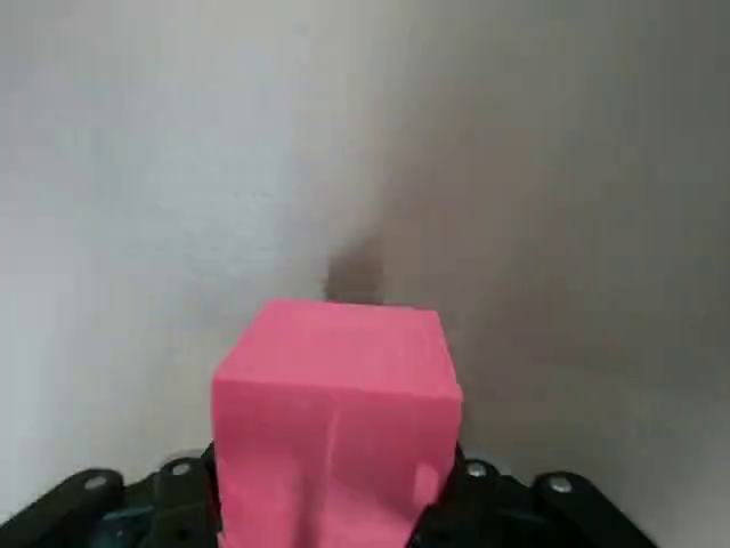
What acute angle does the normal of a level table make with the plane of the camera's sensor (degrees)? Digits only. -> 71
